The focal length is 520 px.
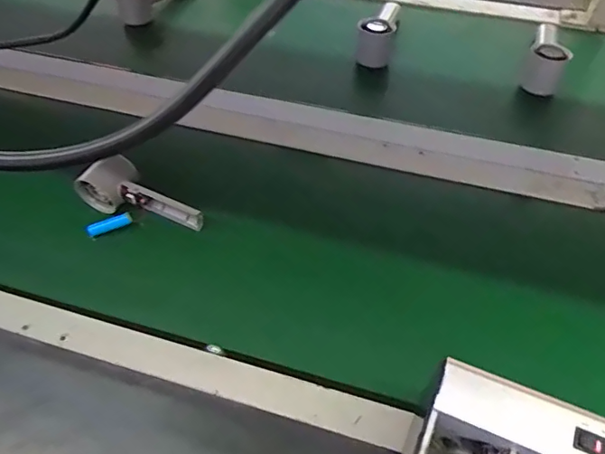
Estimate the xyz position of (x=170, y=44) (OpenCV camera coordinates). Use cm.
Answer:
(-23.0, -31.7, 90.0)

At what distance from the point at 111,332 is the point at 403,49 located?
25.07 inches

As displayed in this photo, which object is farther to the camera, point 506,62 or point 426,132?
point 506,62

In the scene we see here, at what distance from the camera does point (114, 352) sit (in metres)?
0.538

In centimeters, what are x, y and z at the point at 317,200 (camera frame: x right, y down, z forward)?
(1.9, -3.3, 64.9)

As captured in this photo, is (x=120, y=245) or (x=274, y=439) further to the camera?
(x=120, y=245)

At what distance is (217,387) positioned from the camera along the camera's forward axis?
1.674ft

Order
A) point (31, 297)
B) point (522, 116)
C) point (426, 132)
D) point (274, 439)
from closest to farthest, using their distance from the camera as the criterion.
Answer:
point (274, 439), point (31, 297), point (426, 132), point (522, 116)

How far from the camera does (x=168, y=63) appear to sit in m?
0.945

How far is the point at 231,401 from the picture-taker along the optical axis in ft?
1.651

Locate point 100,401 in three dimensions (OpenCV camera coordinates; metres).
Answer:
(-0.201, 0.173, 0.514)

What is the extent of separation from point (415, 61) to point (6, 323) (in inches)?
28.11

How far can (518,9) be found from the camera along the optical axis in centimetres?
84.1

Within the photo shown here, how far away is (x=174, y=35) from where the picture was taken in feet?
2.994

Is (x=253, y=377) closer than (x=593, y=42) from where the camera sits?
Yes

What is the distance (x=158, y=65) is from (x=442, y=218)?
0.582 meters

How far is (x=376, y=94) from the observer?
83.1 cm

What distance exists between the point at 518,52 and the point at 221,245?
0.598 metres

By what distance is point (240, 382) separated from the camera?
1.688 feet

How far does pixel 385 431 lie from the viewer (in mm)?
486

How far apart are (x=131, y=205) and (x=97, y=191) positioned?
1.64 inches

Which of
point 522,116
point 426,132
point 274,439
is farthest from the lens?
point 522,116

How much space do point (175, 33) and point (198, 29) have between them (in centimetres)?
4.3
